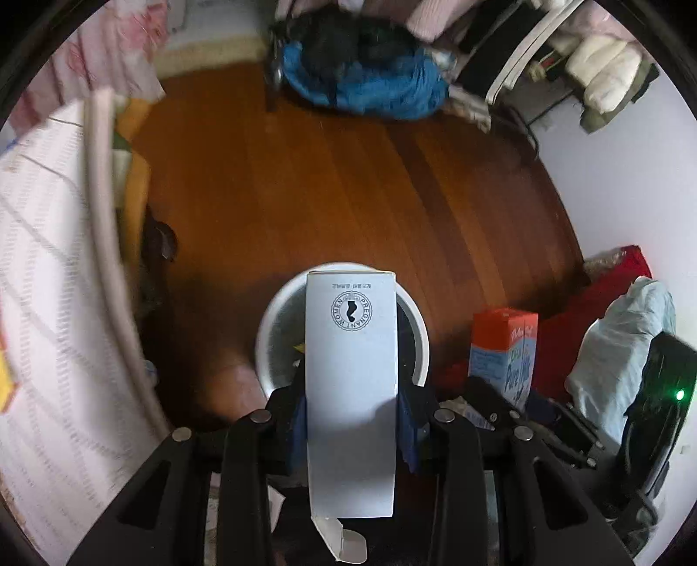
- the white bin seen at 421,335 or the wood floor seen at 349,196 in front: the white bin
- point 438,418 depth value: 75 mm
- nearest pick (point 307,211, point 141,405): point 141,405
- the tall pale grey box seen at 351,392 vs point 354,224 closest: the tall pale grey box seen at 351,392
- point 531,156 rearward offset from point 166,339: 674 mm
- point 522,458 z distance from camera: 52 mm
